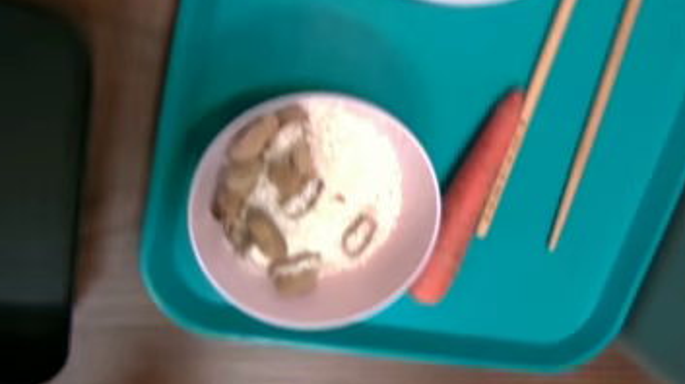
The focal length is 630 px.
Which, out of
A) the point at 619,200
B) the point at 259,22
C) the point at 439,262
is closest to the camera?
the point at 259,22

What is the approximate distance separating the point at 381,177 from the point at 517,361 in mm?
161

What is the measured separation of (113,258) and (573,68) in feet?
0.888

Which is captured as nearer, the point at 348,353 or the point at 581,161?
the point at 581,161

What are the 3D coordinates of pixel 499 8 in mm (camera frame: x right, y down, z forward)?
(84, -97, 329)

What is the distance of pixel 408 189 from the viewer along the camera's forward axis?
333mm

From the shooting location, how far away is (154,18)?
314 millimetres

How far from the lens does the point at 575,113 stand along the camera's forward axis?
13.95 inches

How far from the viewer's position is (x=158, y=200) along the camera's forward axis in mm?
324

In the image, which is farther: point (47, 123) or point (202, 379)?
point (202, 379)

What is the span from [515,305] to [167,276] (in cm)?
20.9

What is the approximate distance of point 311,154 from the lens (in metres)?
0.326

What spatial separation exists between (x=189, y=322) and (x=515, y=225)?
19.3 cm

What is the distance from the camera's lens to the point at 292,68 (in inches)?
12.87

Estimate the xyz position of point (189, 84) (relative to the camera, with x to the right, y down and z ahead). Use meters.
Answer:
(-0.071, -0.051, 0.315)

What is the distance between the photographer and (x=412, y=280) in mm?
323

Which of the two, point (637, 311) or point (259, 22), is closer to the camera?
point (259, 22)

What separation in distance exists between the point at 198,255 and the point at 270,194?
4.6 centimetres

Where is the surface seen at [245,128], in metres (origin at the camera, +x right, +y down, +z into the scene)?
(-0.045, -0.030, 0.314)

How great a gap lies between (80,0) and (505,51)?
0.207 metres

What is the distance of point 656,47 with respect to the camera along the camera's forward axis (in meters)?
0.348

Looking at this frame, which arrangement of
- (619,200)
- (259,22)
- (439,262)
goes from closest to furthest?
(259,22), (439,262), (619,200)

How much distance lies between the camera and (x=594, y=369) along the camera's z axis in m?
0.427
